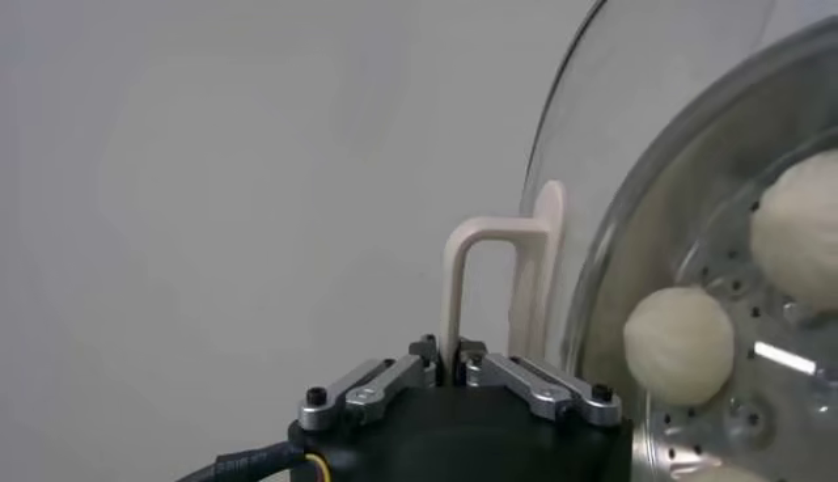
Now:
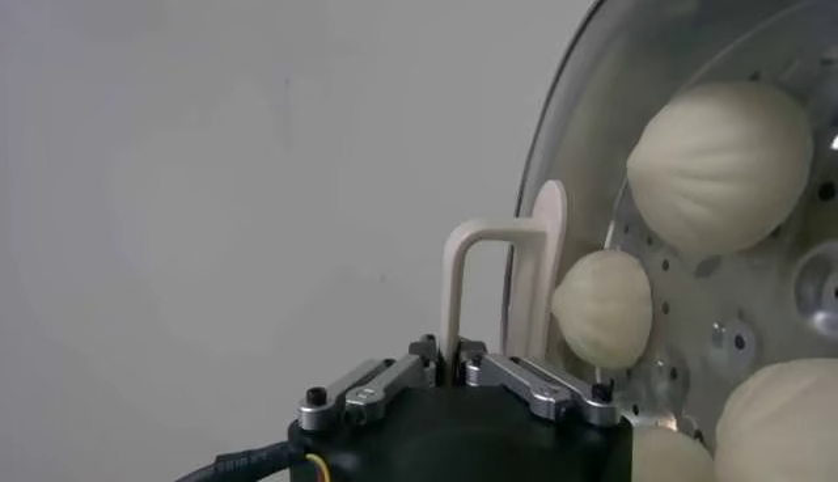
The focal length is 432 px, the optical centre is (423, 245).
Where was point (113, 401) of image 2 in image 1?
[119, 353]
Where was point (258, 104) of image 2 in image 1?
[330, 82]
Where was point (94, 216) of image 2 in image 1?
[141, 163]
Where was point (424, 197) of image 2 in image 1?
[475, 204]
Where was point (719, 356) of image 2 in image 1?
[819, 410]
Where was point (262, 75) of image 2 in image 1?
[339, 55]
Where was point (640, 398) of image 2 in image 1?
[706, 439]
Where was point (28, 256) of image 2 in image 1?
[65, 191]
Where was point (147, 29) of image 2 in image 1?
out of view
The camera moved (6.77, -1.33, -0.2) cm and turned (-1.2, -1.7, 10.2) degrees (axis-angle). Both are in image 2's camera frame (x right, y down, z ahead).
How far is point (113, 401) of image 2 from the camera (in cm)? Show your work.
Match in image 1: (119, 353)
Lens distortion: small
Corrected for the turn = (119, 353) rotated by (1.2, 1.7, -10.2) degrees = (162, 391)
Disparity in x = 162 - 113 = 49 px
Pixels from centre = 162 - 423 = -261 px
Depth = (focal length * move right - pixels from centre * move ahead) / disparity = (432 * 6.77 - (-261) * (-0.2)) / 49 = (2924.64 - 52.2) / 49 = 2872.44 / 49 = 58.6 cm
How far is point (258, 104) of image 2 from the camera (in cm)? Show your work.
Match in image 1: (330, 82)
Lens distortion: small
Corrected for the turn = (330, 82) rotated by (1.2, 1.7, -10.2) degrees = (314, 91)
Disparity in x = 314 - 258 = 56 px
Pixels from centre = 314 - 423 = -109 px
Depth = (focal length * move right - pixels from centre * move ahead) / disparity = (432 * 6.77 - (-109) * (-0.2)) / 56 = (2924.64 - 21.8) / 56 = 2902.84 / 56 = 51.8 cm
